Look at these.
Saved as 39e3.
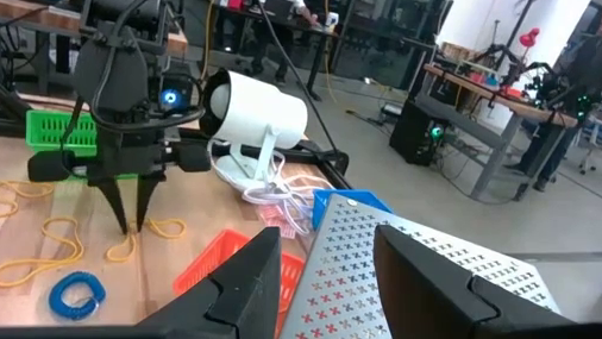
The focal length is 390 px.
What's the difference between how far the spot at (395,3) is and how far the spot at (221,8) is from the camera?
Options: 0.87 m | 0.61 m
0.61 m

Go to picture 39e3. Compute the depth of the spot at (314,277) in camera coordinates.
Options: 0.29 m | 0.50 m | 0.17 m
0.29 m

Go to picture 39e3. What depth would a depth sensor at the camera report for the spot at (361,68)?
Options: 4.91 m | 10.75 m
4.91 m

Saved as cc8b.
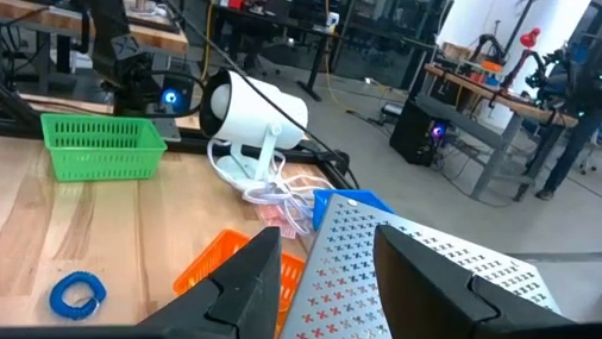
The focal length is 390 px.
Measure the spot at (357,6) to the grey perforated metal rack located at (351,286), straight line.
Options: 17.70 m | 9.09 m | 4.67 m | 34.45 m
4.67 m

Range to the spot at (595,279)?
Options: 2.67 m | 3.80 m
2.67 m

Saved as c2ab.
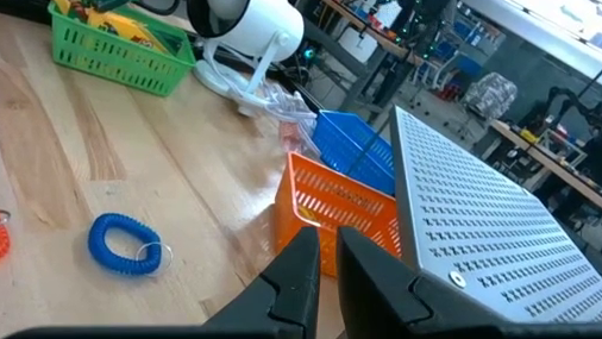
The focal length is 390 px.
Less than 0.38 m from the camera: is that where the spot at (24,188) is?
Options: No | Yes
Yes

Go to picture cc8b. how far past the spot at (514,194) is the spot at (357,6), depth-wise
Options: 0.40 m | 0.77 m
0.77 m

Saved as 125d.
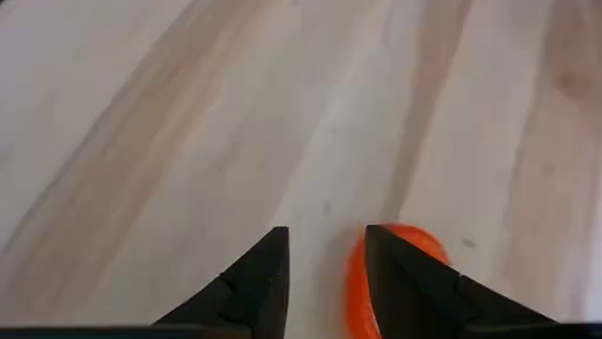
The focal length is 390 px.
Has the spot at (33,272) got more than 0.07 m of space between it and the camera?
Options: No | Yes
Yes

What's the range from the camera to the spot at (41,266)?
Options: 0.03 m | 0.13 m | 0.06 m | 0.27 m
0.13 m

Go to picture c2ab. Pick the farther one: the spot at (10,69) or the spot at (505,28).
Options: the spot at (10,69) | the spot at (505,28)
the spot at (505,28)

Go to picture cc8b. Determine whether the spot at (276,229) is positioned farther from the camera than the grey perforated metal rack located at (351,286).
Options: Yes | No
No

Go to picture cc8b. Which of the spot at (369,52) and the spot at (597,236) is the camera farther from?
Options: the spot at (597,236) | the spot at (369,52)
the spot at (369,52)

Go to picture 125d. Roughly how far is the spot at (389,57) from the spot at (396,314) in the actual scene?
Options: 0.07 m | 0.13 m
0.13 m

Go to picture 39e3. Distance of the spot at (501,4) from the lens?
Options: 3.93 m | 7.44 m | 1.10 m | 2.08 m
3.93 m

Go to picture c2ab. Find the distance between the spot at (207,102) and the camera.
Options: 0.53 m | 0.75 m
0.53 m

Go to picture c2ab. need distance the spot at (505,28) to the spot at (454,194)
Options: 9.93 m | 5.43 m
5.43 m

